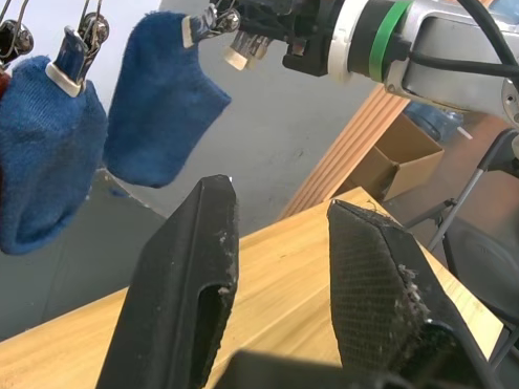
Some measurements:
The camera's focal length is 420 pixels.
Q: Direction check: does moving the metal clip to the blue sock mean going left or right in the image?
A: right
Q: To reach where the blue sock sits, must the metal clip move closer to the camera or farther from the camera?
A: farther
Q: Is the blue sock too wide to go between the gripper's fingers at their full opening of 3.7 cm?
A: yes
